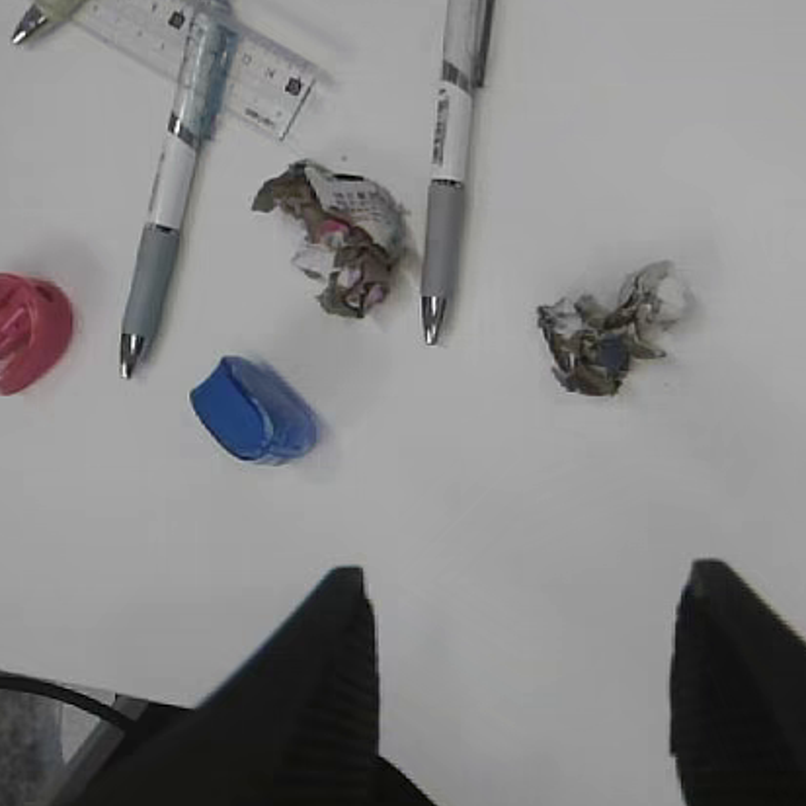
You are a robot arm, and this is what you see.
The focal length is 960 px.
Input: For this image, determine the depth of the blue pencil sharpener at (x=246, y=406). Answer in a sentence.
Output: The camera is 30.7 cm from the blue pencil sharpener at (x=246, y=406).
Input: What gripper opening do I need for the blue pencil sharpener at (x=246, y=406)? Tell me briefly.
Output: 3.9 cm wide.
Input: Tell me how far into the scene the pink sharpener at (x=8, y=321) sits, measured from the camera. Tell me briefly.
Output: 34.4 cm or so.
